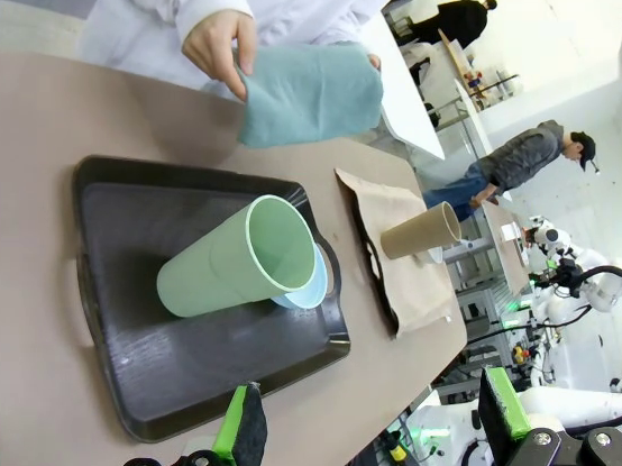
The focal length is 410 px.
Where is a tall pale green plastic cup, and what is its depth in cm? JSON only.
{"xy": [234, 257], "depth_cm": 31.9}
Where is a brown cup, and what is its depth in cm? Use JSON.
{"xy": [436, 227], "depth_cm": 80.0}
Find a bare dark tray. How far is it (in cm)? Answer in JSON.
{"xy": [174, 371], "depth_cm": 38.5}
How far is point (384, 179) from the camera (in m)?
1.038
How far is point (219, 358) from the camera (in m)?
0.440
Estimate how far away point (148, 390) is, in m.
0.353
